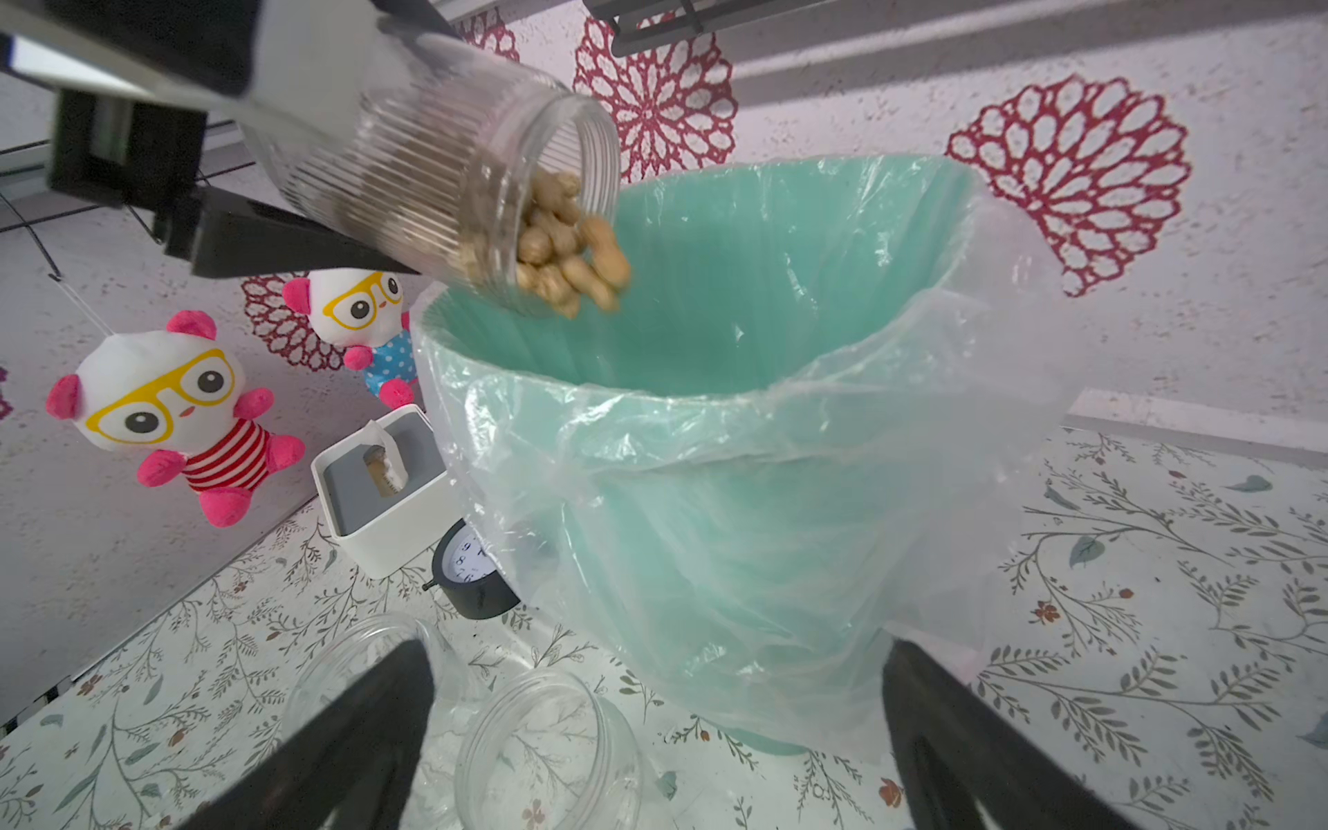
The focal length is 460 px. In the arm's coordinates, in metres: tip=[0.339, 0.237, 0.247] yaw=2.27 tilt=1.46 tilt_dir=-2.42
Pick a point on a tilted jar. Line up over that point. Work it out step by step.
Tilted jar: pixel (430, 157)
Going straight down, the gripper lands: below the image
Offset right in the image ≈ -0.052 m
Offset up in the image ≈ 0.108 m
Image right, in the arm's axes = (cos(yaw), sin(yaw)) = (cos(2.27), sin(2.27)) = (-0.644, 0.765)
Image up, in the arm's axes = (-sin(yaw), cos(yaw)) = (-0.765, -0.644)
Move = offset right × image right + offset up × image up = -0.052 × (-0.644, 0.765) + 0.108 × (-0.765, -0.644) = (-0.049, -0.109) m
Target = tip + move = (0.339, 0.237) + (-0.049, -0.109) = (0.290, 0.128) m
Distance to move = √((-0.049)² + (-0.109)²) = 0.120 m
Lined up before moving (within 0.02 m)? 0.120 ≥ 0.02, so no
